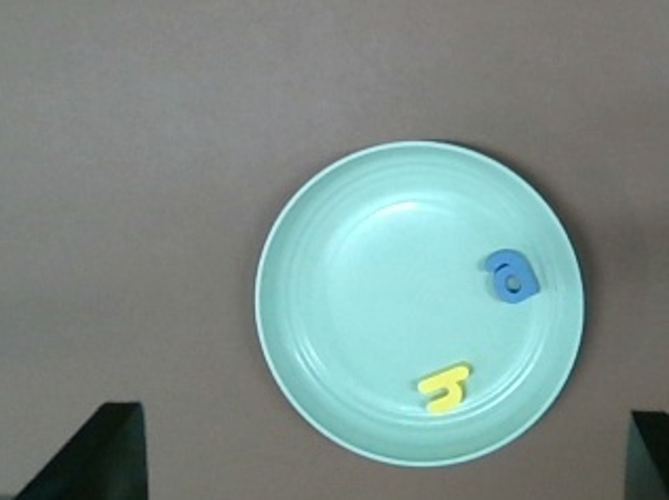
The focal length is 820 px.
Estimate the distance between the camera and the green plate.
51.8 cm

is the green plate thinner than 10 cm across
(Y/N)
N

